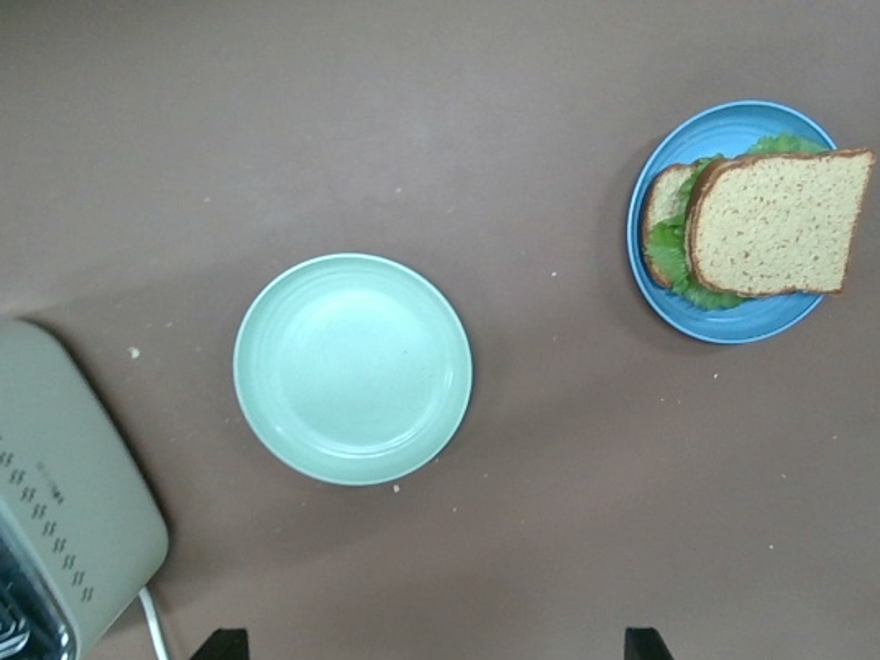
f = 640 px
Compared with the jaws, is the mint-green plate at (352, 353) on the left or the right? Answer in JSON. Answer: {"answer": "left"}
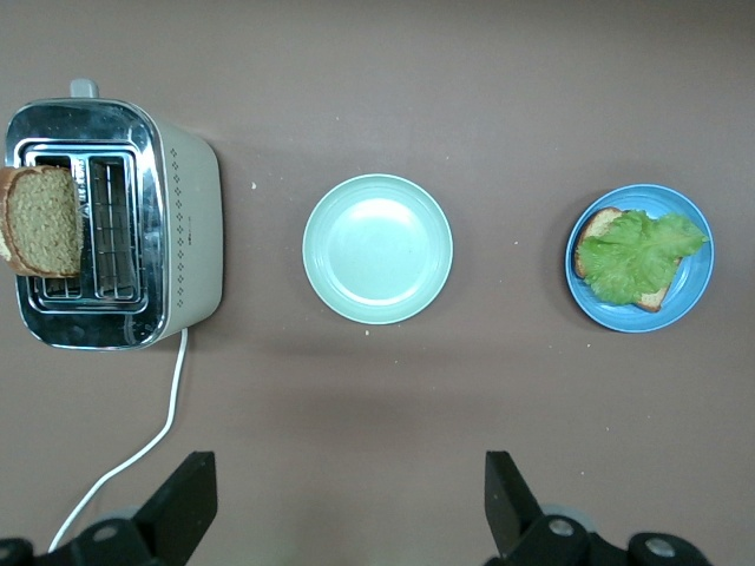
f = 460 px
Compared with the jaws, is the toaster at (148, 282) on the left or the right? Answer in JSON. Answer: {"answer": "left"}
